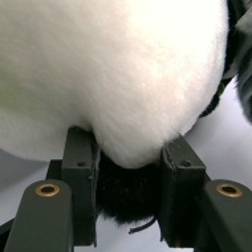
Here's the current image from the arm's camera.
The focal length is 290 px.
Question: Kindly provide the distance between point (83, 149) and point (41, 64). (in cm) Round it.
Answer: 3 cm

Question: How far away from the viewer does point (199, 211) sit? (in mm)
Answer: 76 mm

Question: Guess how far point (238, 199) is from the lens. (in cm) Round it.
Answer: 7 cm

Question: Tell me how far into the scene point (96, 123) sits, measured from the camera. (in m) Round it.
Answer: 0.09 m

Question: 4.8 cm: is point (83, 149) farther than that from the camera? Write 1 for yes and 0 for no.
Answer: 1

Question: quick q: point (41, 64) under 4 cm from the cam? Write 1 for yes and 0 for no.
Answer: 0

